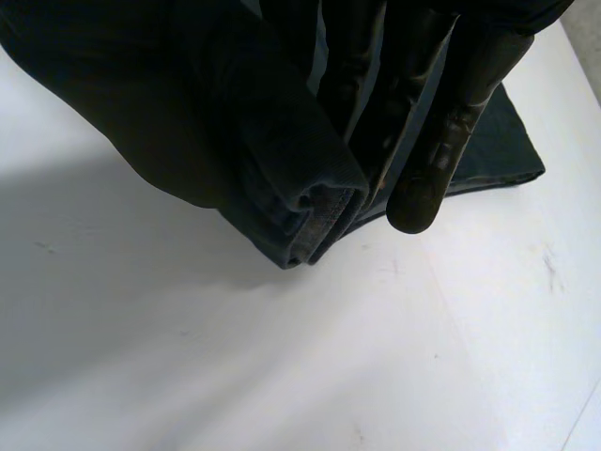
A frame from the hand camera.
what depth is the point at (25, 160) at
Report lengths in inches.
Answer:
5.7 inches
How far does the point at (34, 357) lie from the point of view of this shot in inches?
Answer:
5.2 inches
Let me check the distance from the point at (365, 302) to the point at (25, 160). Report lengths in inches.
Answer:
7.0 inches
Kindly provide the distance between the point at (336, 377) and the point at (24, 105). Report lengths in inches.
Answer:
7.4 inches
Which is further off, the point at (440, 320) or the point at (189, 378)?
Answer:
The point at (440, 320)
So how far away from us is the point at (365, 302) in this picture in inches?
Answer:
8.5 inches
